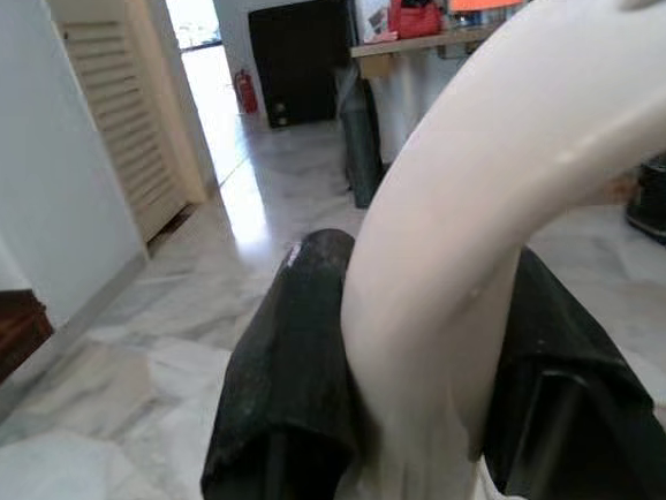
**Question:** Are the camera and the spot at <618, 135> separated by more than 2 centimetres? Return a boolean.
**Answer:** true

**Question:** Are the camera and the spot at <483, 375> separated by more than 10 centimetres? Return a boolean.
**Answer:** false

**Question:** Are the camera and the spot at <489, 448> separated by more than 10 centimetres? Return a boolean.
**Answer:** false

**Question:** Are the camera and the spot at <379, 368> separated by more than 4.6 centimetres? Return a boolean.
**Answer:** true

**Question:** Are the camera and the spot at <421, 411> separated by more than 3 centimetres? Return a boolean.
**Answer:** true

